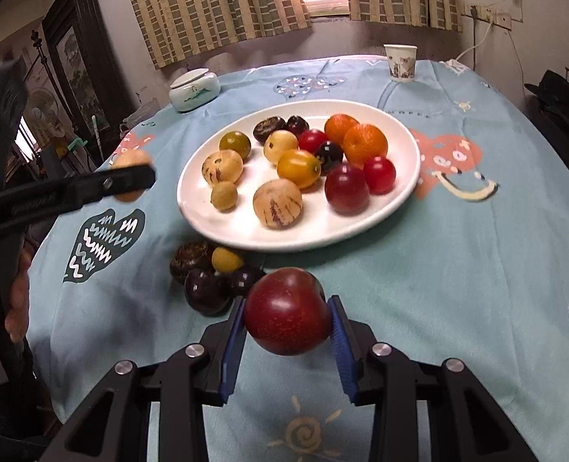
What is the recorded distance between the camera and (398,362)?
6.5 centimetres

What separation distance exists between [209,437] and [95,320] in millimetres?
177

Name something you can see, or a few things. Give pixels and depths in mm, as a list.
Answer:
- dark red plum (288,310): 99 mm
- blue-green patterned cloth (475,267): 152 mm
- plate (333,234): 164 mm

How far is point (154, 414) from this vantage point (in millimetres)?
121

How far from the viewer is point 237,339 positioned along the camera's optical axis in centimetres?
9.1

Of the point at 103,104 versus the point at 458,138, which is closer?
the point at 458,138

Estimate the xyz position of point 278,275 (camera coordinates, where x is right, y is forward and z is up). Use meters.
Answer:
(-0.003, 0.115, -0.020)

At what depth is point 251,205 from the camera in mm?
246

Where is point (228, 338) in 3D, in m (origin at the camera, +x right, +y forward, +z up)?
(-0.021, 0.084, -0.039)

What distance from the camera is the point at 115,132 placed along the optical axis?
52.70 inches

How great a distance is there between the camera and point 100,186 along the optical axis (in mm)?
116

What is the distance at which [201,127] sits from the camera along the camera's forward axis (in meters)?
0.436

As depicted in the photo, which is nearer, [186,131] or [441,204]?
[441,204]

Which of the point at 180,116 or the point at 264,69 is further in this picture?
the point at 264,69

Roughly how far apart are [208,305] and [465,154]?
314mm

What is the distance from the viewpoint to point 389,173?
0.652ft

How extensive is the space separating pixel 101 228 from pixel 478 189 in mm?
490

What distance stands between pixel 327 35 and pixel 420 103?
34.13 inches
